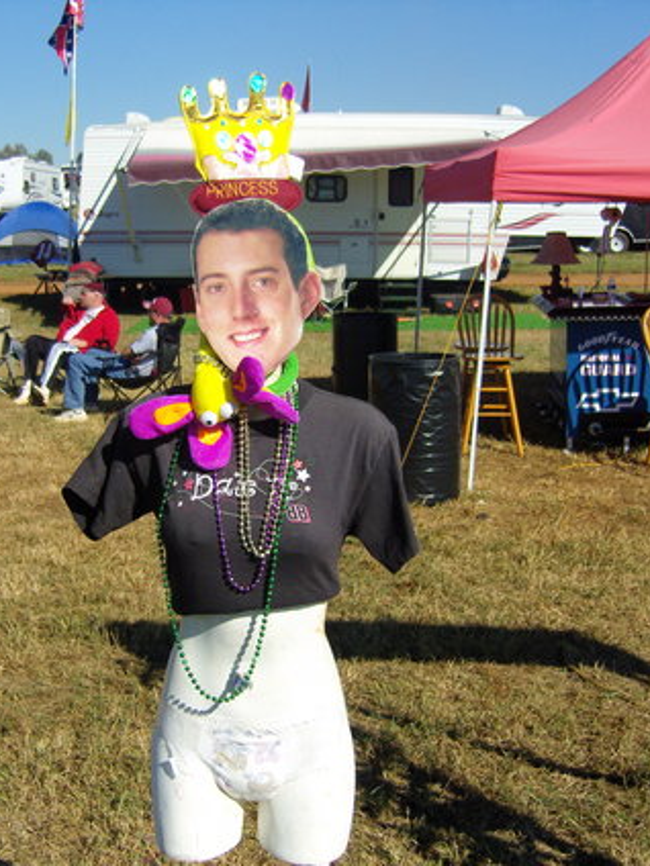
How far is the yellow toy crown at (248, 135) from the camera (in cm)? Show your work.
Opposite edges: (256, 72), (256, 199)
True size ≈ 19.3 cm
Size in pixels = 199 - 72 = 127 px
Focal length ≈ 1130 px
Depth = focal length × true size / size in pixels = 1130 × 19.3 / 127 = 171.7 cm
